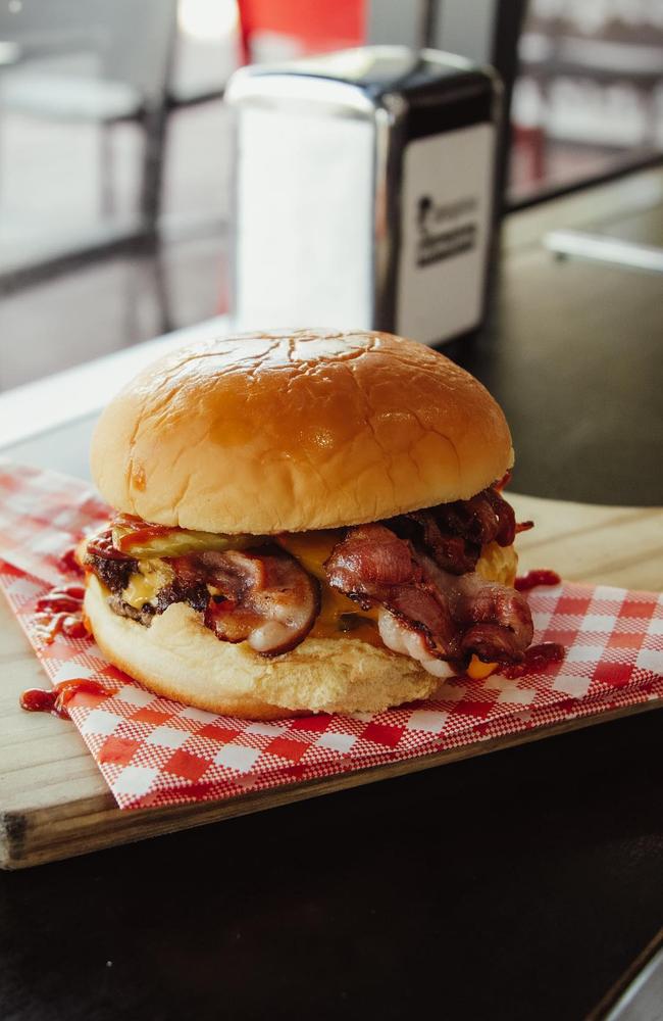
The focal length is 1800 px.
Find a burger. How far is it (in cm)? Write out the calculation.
Location: (304, 526)
Opposite edges: (87, 538), (521, 526)
Span in pixels = √((521 − 87)² + (538 − 526)²) = 434 px
True span ≈ 11.3 cm
Distance = focal length × true span / span in pixels = 1800 × 11.3 / 434 = 46.9 cm
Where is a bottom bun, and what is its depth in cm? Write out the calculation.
Location: (250, 673)
Opposite edges: (94, 636), (427, 694)
Span in pixels = √((427 − 94)² + (694 − 636)²) = 338 px
True span ≈ 8.8 cm
Distance = focal length × true span / span in pixels = 1800 × 8.8 / 338 = 46.9 cm
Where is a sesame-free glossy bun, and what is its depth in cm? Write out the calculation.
Location: (297, 434)
Opposite edges: (92, 446), (505, 422)
Span in pixels = √((505 − 92)² + (446 − 422)²) = 414 px
True span ≈ 10.7 cm
Distance = focal length × true span / span in pixels = 1800 × 10.7 / 414 = 46.5 cm
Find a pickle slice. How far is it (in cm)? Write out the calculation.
Location: (182, 542)
Opposite edges: (113, 544), (264, 540)
Span in pixels = √((264 − 113)² + (544 − 540)²) = 151 px
True span ≈ 3.9 cm
Distance = focal length × true span / span in pixels = 1800 × 3.9 / 151 = 46.5 cm
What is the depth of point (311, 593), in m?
0.464
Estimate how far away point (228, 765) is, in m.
0.445
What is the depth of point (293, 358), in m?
0.478
